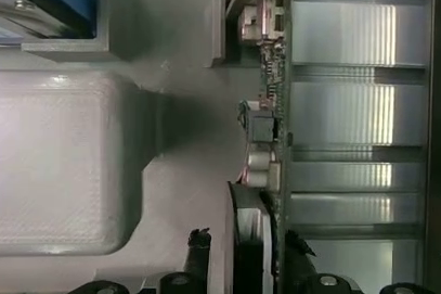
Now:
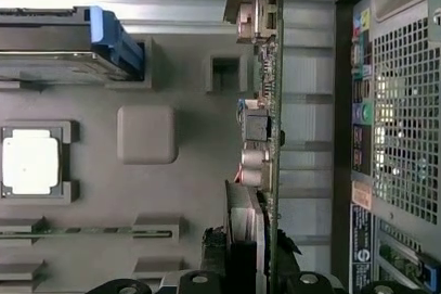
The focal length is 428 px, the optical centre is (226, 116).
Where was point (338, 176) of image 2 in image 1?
[435, 204]
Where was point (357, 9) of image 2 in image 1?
out of view
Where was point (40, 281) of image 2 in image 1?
out of view
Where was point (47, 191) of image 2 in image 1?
out of view
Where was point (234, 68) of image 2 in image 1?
hidden
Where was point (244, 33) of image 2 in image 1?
moved
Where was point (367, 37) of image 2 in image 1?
out of view
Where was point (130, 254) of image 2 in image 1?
out of view
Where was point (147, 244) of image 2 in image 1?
out of view
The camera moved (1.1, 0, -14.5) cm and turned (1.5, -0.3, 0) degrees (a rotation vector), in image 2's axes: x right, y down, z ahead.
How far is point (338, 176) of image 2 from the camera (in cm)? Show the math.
In image 1: (435, 204)
Lens distortion: small
Without the rotation = (435, 204) rotated by (-1.5, 0.3, 0) degrees = (439, 216)
Parallax in x = 439 - 338 = 101 px
Pixels from centre = 439 - 226 = 213 px
Depth = (focal length * move right - pixels from centre * move ahead) / parallax = (428 * 1.1 - 213 * (-14.5)) / 101 = (470.8 - (-3088.5)) / 101 = 3559.3 / 101 = 35.2 cm
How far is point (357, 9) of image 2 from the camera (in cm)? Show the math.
In image 1: out of view, so can't triangulate
Depth by eye ~ 33.4 cm
